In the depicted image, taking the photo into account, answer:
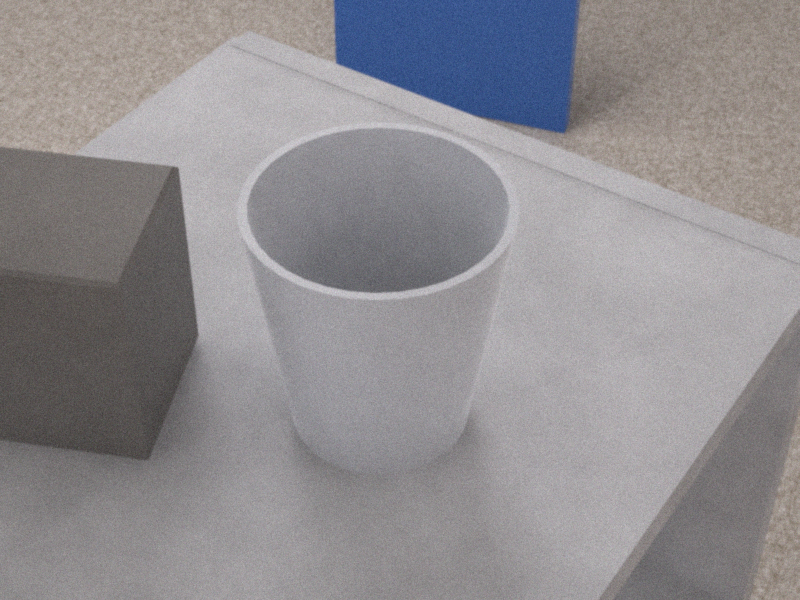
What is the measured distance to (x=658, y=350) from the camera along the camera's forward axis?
545 mm

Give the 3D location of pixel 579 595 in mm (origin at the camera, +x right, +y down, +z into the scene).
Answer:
(55, 90, 465)

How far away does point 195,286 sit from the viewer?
569mm

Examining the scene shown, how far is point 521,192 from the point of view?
0.612 meters

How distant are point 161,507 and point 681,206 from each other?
24.2 centimetres

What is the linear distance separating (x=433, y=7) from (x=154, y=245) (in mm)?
2275

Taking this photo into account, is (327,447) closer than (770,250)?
Yes

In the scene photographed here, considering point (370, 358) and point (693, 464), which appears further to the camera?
point (693, 464)

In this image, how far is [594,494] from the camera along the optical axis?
0.495 meters

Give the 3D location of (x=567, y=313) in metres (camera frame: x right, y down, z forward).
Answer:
(0.061, 0.005, 0.559)

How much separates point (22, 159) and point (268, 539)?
0.147 m

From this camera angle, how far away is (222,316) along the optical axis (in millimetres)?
557

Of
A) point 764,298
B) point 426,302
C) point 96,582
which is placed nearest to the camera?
point 426,302

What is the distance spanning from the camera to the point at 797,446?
2218 mm

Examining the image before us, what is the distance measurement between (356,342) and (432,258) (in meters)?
0.075

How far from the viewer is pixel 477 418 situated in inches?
20.47

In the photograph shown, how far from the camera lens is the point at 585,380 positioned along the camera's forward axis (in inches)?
21.00
